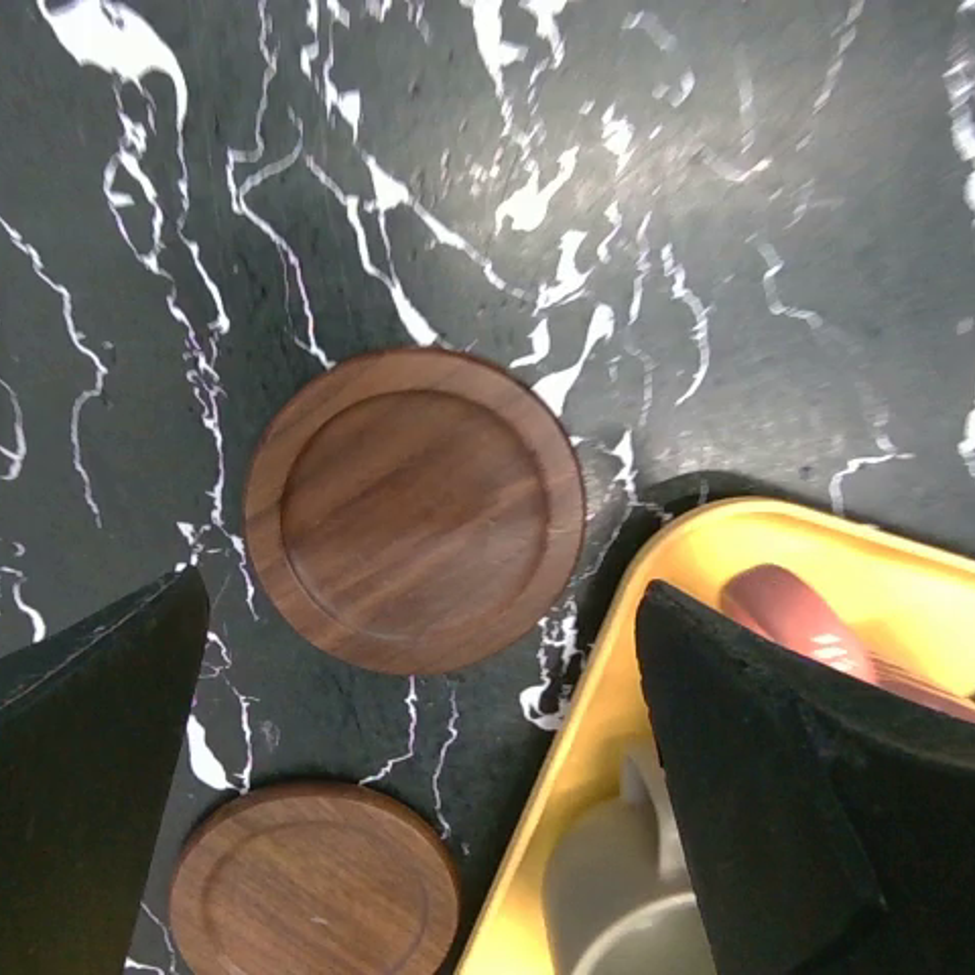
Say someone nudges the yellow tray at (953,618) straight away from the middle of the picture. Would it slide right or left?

Right.

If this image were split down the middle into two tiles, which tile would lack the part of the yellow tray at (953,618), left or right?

Left.

